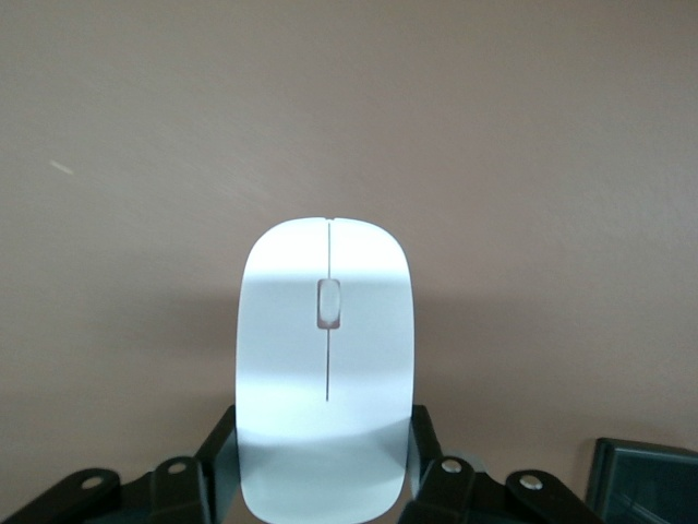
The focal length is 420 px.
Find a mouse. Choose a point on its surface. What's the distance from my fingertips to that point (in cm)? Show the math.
Where the fingertips would meet: pixel (325, 426), depth ≈ 16.4 cm
Mouse: pixel (325, 346), depth ≈ 13.7 cm
Forward = object depth - fingertip depth = 13.7 - 16.4 = -2.7 cm
Right of the fingertips ≈ 0.2 cm
Down from the fingertips ≈ -3.6 cm
Total distance = √(forward² + right² + down²) = √((-2.7)² + 0.2² + (-3.6)²) = 4.5 cm
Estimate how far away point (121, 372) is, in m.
0.226
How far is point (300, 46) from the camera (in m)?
0.230
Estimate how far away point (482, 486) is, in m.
0.112
